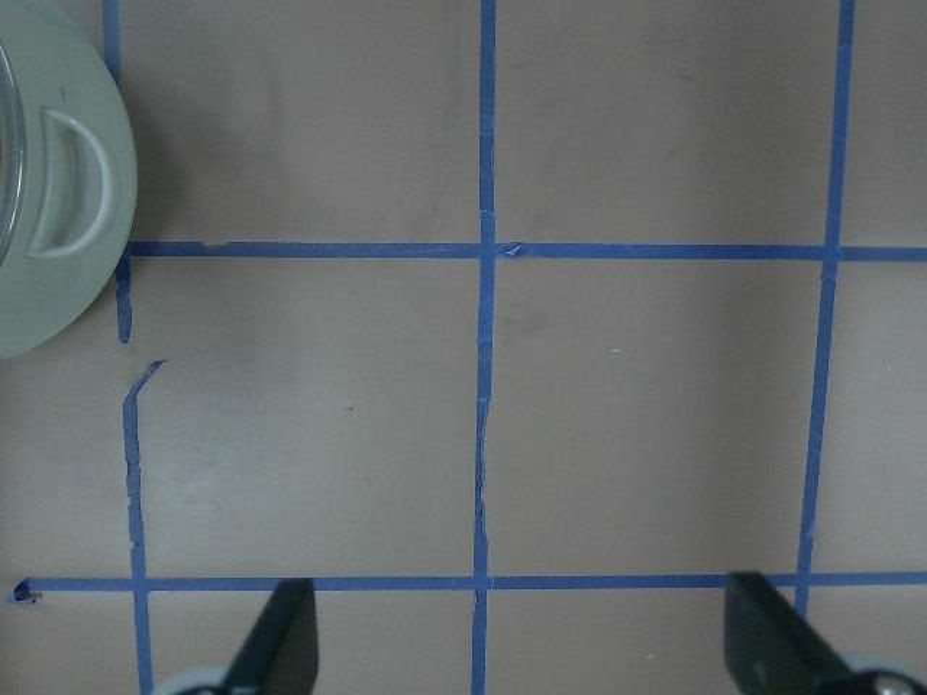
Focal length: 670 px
Would the hand remain short of the lid following a 370 millimetres forward move along its axis?
No.
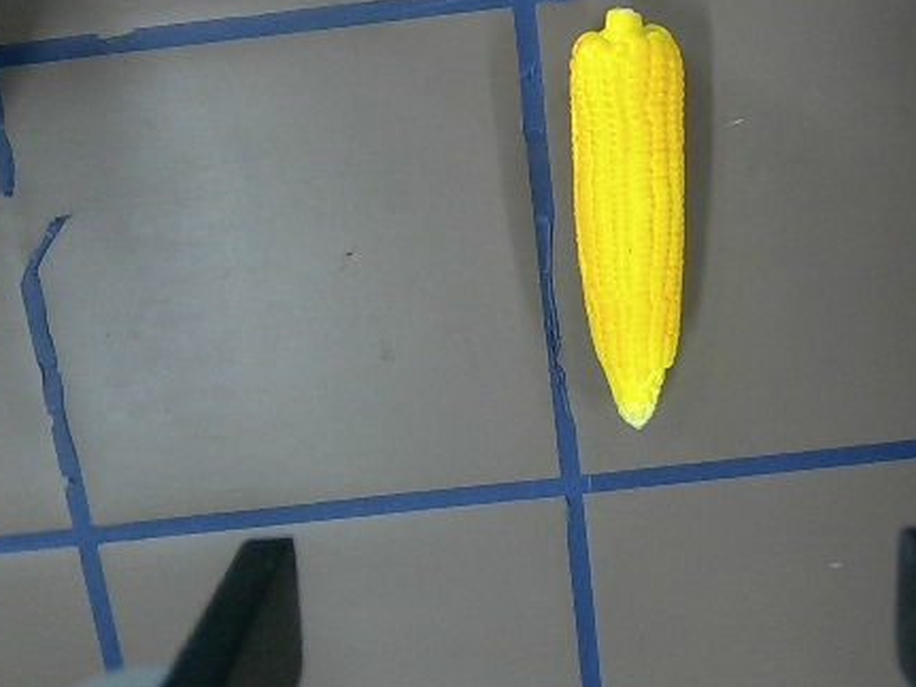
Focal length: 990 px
Would the hand remain short of the corn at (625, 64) following a 330 millimetres forward move along its axis?
No.
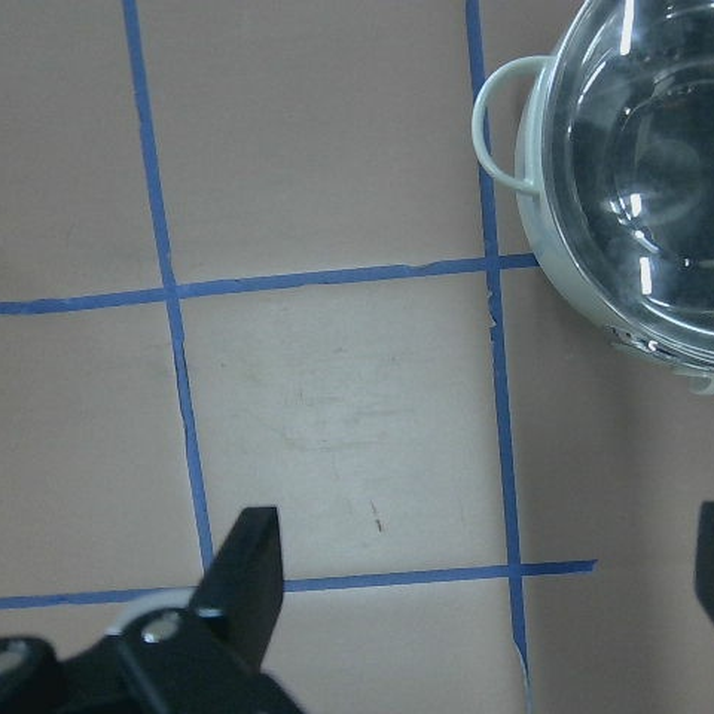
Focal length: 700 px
Would the hand remain short of the lid following a 200 millimetres forward move along its axis?
Yes.
